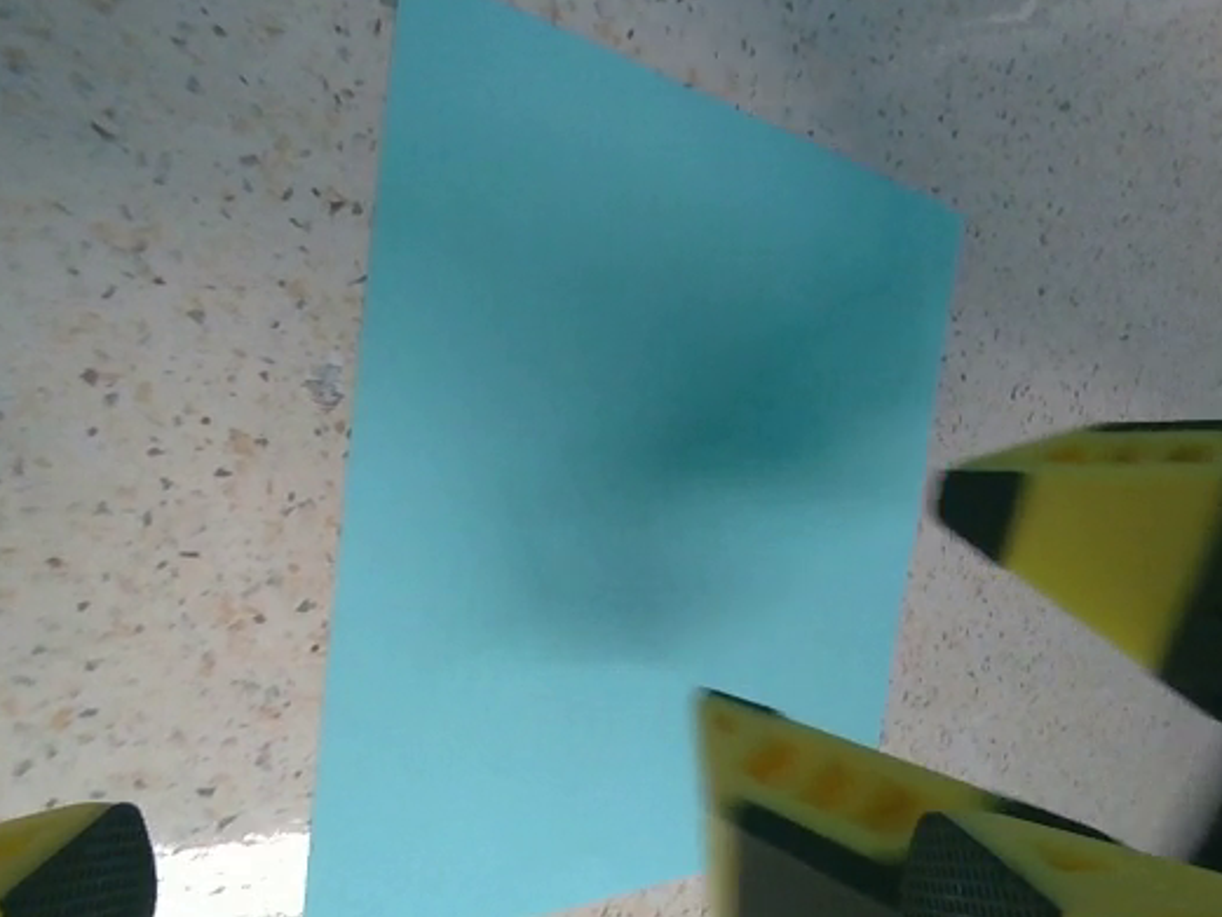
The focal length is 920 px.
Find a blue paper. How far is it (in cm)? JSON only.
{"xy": [657, 320], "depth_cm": 21.2}
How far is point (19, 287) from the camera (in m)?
0.14
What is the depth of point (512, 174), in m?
0.18
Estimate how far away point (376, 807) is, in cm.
18.7
